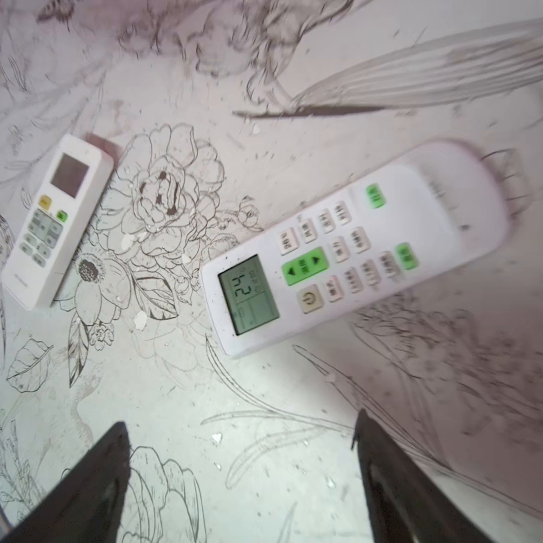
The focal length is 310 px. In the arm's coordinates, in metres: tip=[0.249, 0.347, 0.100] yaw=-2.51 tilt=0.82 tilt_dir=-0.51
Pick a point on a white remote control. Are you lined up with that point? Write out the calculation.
White remote control: at (420, 217)
Going straight down, the gripper lands at: (298, 402)
Error right in the image ≈ 0.066 m
Error up in the image ≈ 0.078 m
Image right, in the arm's axes = (cos(yaw), sin(yaw)) = (cos(-2.51), sin(-2.51)) = (-0.807, -0.590)
Image up, in the arm's axes = (-sin(yaw), cos(yaw)) = (0.590, -0.807)
Move = error right · image right + error up · image up = 0.066 · (-0.807, -0.590) + 0.078 · (0.590, -0.807) = (-0.007, -0.102) m
New position = tip + move = (0.249, 0.347) + (-0.007, -0.102) = (0.242, 0.245) m
Distance to move = √((-0.007)² + (-0.102)²) = 0.102 m
Lined up (within 0.02 m)? 0.102 ≥ 0.02, so no
